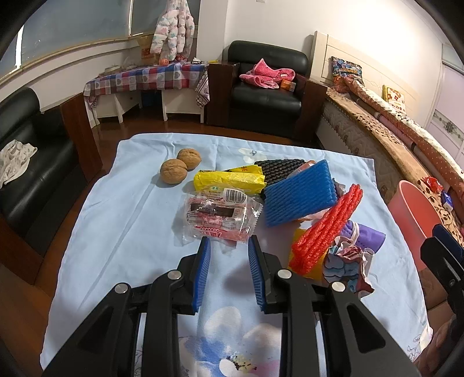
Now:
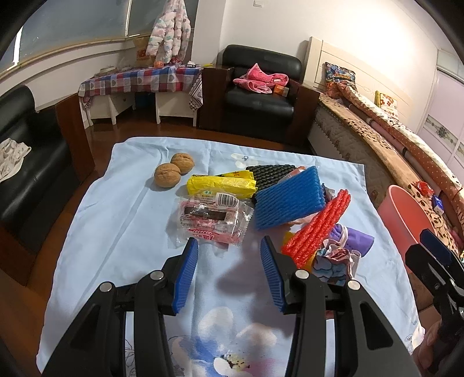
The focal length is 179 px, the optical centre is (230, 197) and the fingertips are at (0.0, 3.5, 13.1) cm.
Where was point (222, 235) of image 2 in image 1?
[230, 232]
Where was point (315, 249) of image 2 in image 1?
[327, 247]
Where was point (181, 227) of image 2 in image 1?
[188, 224]
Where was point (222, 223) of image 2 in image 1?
[230, 220]
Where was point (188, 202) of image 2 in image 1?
[194, 199]
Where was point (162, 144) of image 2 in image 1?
[168, 140]
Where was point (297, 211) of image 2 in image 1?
[308, 207]
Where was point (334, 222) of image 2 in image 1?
[346, 219]
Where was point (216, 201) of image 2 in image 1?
[224, 197]
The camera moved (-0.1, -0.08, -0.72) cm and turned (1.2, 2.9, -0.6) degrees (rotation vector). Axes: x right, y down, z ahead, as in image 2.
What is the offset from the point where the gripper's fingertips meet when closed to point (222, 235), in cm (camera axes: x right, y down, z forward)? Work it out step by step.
Match in image 1: (230, 232)
Lens distortion: small
Without the rotation = (230, 232) rotated by (-1.2, -2.9, 0.6) degrees = (221, 236)
Disparity in x = 221 - 222 = -1 px, too small to triangulate
Depth by eye ≈ 18.8 cm
Right of the camera = (x - centre x) * depth / focal length = (222 - 230) * 18.8 / 179 = -0.8 cm
Down from the camera = (y - centre y) * depth / focal length = (235 - 197) * 18.8 / 179 = 4.0 cm
From the fingertips = (right, down, depth) - fingertips = (-0.8, 4.0, 18.8) - (0.0, 3.5, 13.1) = (-0.8, 0.5, 5.7) cm
If I closed now, would that point be between the fingertips? no
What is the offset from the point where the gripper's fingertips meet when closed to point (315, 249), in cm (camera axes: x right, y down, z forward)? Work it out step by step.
Match in image 1: (327, 247)
Lens distortion: too large to triangulate
Depth by eye ≈ 13.4 cm
Right of the camera ≈ 7.2 cm
Down from the camera ≈ 4.4 cm
From the fingertips = (right, down, depth) - fingertips = (7.2, 4.4, 13.4) - (0.0, 3.5, 13.1) = (7.2, 0.9, 0.3) cm
If I closed now, would that point be between the fingertips? no
